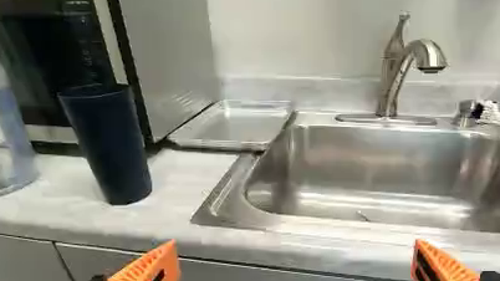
Query: From the camera, which is not to the right of the other, the faucet or the dark cup?
Result: the dark cup
Query: Is it wrong to say that the dark cup sits left of the faucet from the camera's point of view?
Result: no
Query: Starting a slow downward pan at the top of the picture, which would a viewer see before the other: the faucet or the dark cup?
Result: the faucet
Query: Viewed in portrait after a clockwise quarter-turn, does the microwave at (83, 25) lie toward the bottom or top?
Result: top
